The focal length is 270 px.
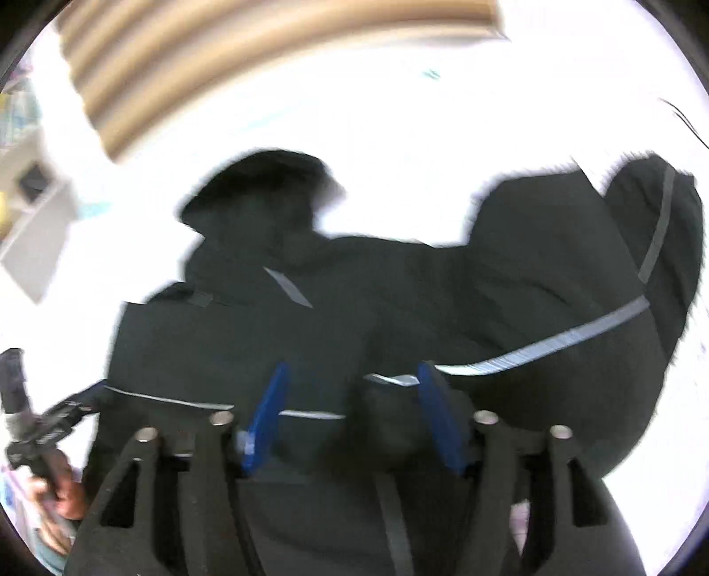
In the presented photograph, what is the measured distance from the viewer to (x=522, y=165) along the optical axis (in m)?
0.33

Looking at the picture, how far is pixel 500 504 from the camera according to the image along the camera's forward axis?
0.141 feet

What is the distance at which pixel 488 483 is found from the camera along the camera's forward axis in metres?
0.05

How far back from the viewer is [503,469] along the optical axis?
2.12 inches

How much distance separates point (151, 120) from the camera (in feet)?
1.79

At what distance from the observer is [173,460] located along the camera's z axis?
0.06m

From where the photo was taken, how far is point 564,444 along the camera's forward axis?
0.182ft

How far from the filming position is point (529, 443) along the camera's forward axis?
6.4cm

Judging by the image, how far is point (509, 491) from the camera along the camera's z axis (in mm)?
46
